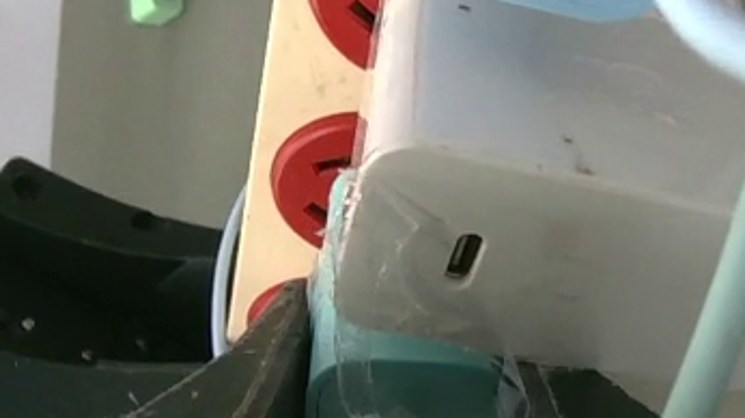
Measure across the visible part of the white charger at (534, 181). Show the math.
Real size ≈ 4.4 cm
Endpoints: (487, 351), (580, 21)
Size in pixels = √((580 − 487)² + (351 − 21)²) = 343 px
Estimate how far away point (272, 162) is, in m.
0.163
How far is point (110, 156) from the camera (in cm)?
71.3
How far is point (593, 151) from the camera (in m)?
0.094
